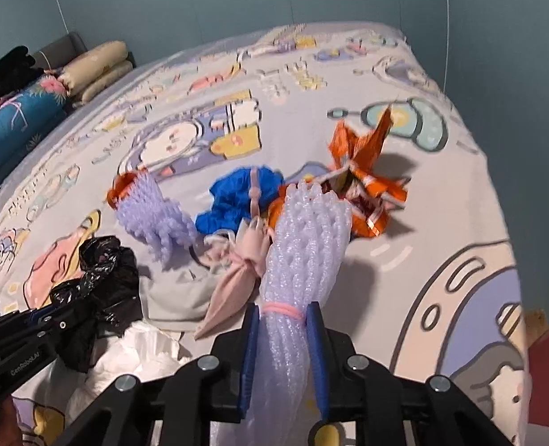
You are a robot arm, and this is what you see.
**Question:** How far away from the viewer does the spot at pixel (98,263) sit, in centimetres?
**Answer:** Somewhere near 19.0 cm.

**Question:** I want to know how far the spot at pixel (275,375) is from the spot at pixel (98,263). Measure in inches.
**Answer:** I get 6.9 in.

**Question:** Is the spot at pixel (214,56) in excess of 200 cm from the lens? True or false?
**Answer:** false

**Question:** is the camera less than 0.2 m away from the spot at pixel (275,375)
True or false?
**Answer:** true

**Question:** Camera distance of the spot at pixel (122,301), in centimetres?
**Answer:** Depth: 18.6 cm.

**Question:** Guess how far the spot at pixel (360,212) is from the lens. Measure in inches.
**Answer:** Estimated at 8.1 in.

